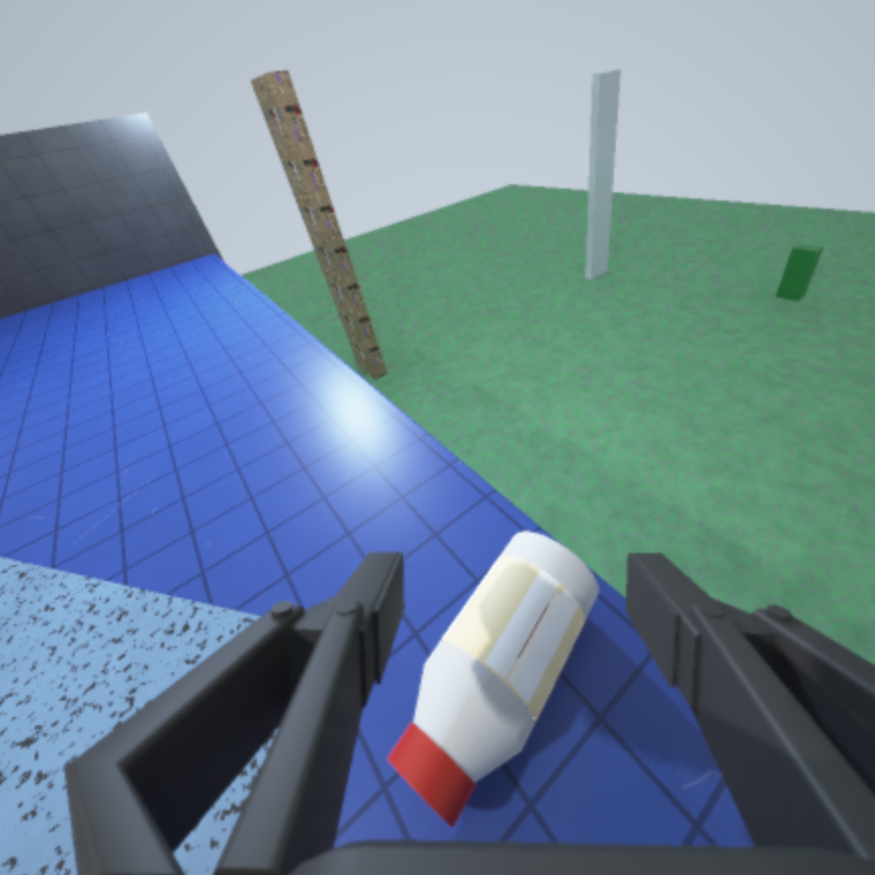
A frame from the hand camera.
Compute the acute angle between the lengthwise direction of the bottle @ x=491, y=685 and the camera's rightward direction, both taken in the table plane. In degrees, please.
Around 50 deg.
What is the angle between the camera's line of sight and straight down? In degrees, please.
Around 49 deg.
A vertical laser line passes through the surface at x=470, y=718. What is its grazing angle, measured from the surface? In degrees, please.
Around 55 deg.
